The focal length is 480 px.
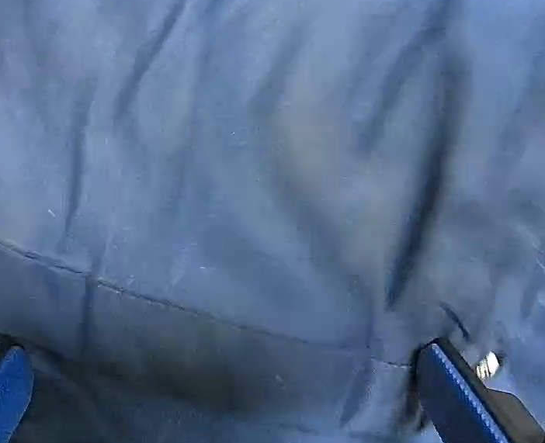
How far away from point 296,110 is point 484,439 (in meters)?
0.10

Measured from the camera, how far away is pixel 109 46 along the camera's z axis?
0.400 ft

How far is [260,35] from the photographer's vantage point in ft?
0.44

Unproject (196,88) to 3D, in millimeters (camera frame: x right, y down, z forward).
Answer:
(-21, -37, 129)

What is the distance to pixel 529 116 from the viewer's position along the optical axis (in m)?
0.16

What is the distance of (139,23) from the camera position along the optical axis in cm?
12.4

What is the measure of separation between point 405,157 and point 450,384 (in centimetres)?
7.2

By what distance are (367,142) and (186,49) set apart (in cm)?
6.0

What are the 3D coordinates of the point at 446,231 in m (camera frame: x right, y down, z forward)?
(0.057, 0.003, 0.148)

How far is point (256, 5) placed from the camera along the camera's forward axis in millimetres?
134

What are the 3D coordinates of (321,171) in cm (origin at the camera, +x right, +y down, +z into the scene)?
(1.4, -1.4, 13.8)

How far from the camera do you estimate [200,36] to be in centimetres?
12.9

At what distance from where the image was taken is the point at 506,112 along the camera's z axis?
0.16m

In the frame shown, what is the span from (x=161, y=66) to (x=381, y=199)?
7.6 centimetres

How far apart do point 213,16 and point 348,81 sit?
0.149ft

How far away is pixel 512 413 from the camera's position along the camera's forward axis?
0.285ft

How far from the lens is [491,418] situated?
0.09 meters
